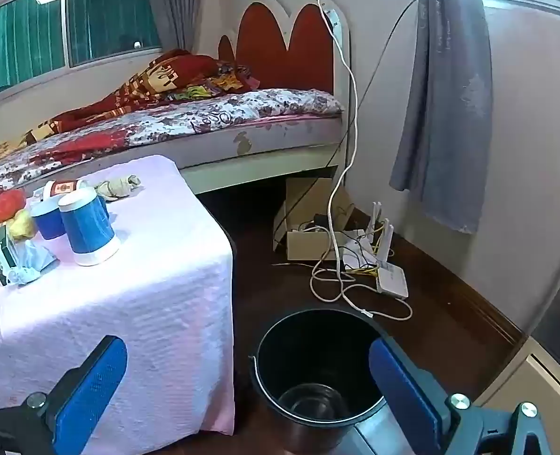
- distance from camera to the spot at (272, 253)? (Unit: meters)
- The distance from the camera to the spot at (272, 253) is 1.083 meters.
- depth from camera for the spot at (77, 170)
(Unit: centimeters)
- The camera is separated from the spot at (77, 170) by 66.6 centimeters.
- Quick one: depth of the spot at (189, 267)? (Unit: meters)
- Looking through the camera, the spot at (189, 267) is about 0.320 meters away.
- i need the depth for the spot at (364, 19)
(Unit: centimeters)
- The z-distance from the camera to the spot at (364, 19) is 85.3 centimeters.
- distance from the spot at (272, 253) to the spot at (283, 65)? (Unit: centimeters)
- distance from the spot at (272, 253) to the spot at (283, 65) is roughly 94.0 centimeters
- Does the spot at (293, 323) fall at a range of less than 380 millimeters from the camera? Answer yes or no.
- no
